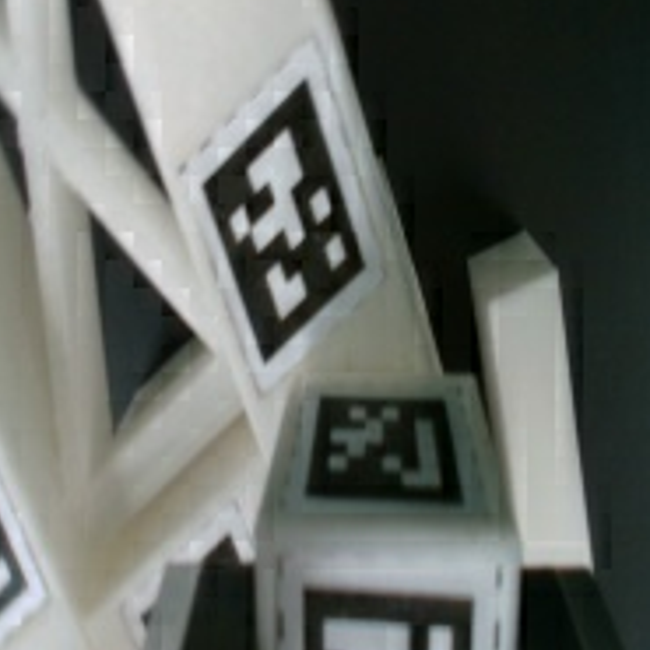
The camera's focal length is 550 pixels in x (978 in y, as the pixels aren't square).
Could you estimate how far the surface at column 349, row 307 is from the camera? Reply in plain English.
Roughly 94 mm.

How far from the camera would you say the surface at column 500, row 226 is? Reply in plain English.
Close to 190 mm.

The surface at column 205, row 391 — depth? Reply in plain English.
Its depth is about 107 mm.

